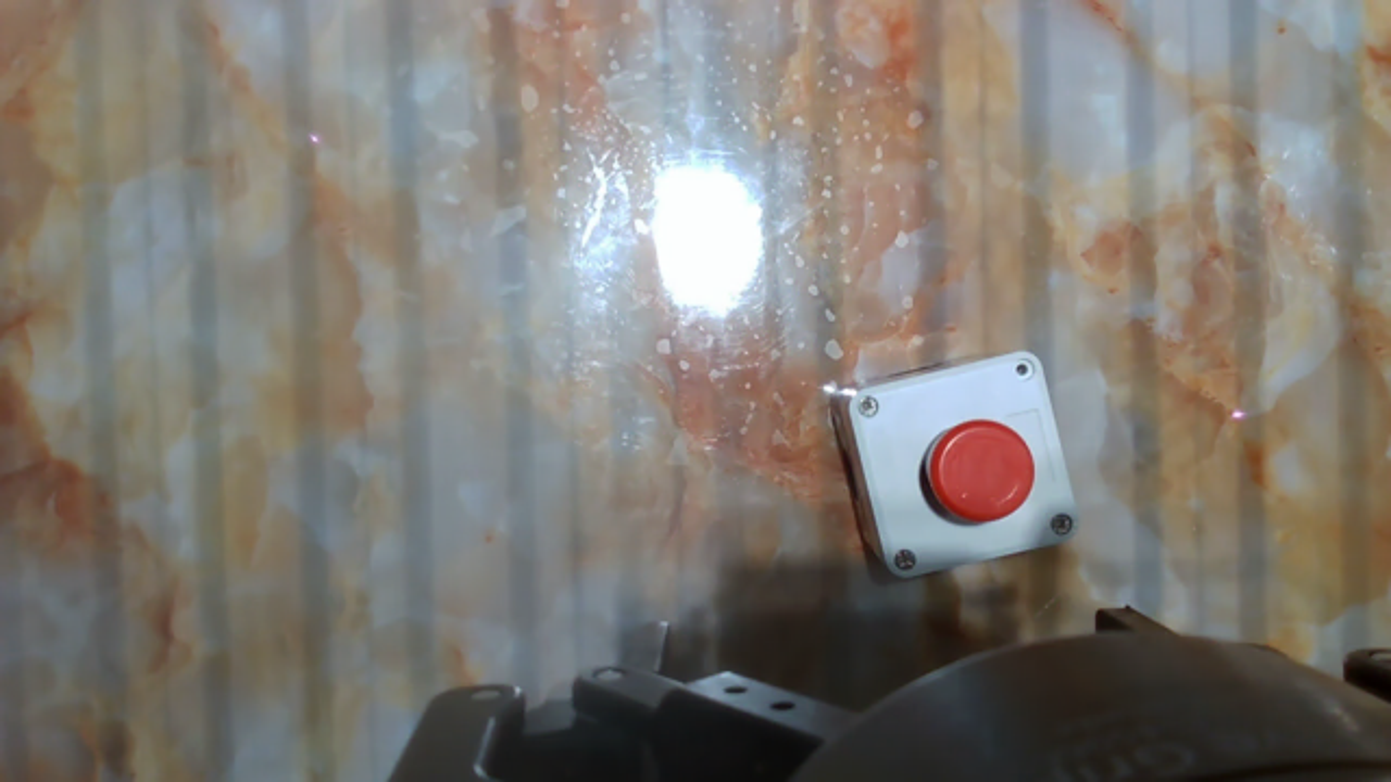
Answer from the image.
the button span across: 35 millimeters
